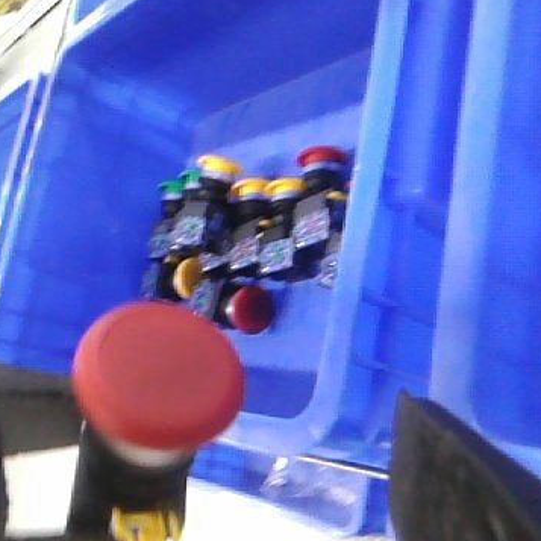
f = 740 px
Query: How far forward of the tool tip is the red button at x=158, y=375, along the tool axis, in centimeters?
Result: 5 centimeters.
